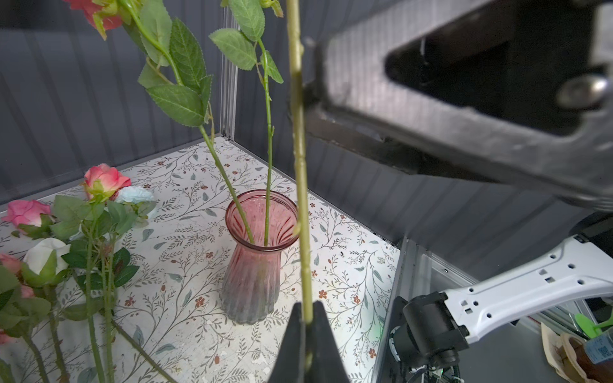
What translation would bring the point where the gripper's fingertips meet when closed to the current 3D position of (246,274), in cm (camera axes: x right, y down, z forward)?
(-8.4, 5.6, 20.5)

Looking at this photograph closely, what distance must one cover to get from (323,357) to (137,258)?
1.569 ft

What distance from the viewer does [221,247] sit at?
0.469 m

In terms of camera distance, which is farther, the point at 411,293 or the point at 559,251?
the point at 411,293

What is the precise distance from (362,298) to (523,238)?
0.411m

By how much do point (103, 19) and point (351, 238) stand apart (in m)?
0.572

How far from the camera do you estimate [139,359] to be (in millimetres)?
308

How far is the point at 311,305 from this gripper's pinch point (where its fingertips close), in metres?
0.015

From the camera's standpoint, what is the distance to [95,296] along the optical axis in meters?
0.348

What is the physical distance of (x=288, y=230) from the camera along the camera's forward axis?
0.965 ft

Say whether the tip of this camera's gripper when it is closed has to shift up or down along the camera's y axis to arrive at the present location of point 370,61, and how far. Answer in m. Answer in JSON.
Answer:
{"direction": "up", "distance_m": 0.079}

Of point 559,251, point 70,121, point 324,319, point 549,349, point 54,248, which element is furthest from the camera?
point 549,349

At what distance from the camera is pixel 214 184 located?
23.68 inches

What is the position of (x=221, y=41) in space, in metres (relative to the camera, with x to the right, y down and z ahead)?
(-0.091, -0.148, 0.227)

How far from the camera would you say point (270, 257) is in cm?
28.7

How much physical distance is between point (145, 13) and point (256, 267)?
0.920 ft

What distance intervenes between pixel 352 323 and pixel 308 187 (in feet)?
1.441

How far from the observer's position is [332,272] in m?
0.501

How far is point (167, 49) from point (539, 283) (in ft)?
1.705

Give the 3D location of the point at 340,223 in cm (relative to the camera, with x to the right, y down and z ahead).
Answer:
(9.7, 8.7, 62.5)

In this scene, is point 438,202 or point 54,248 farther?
point 438,202

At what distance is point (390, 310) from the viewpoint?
0.468m

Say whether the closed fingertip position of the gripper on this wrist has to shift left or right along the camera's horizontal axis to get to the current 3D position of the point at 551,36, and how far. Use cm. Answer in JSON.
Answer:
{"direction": "right", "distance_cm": 6.3}

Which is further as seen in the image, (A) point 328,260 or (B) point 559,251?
(A) point 328,260

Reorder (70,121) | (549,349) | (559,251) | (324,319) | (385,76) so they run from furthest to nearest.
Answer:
(549,349) → (70,121) → (559,251) → (324,319) → (385,76)

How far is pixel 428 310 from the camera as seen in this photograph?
1.096 feet

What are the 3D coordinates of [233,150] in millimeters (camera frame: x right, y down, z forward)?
(-253, -133, 744)
